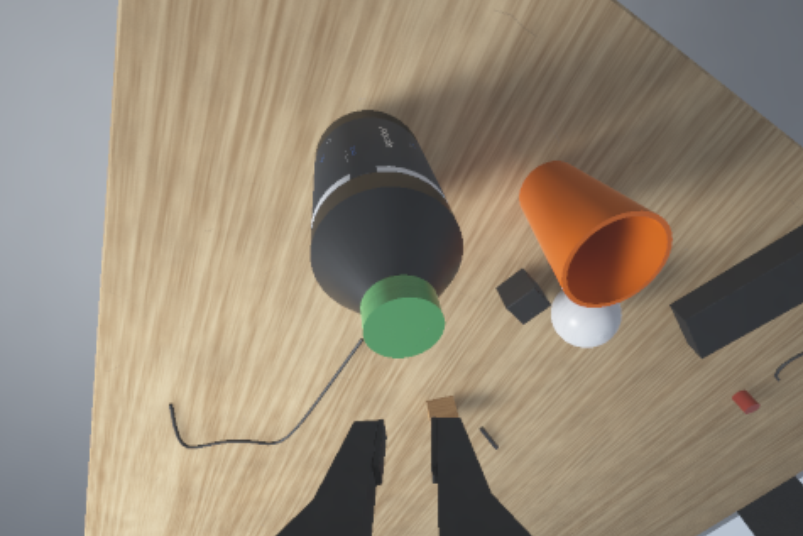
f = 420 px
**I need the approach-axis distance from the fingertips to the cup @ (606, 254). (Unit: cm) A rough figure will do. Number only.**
17

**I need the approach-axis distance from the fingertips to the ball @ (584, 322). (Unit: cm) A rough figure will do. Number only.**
18

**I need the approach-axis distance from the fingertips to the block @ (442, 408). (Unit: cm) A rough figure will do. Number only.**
21

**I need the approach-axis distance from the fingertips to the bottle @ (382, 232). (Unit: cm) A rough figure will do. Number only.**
7

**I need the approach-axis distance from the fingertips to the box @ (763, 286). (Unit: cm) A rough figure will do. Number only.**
25

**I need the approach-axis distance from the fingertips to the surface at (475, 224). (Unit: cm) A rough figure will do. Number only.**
21

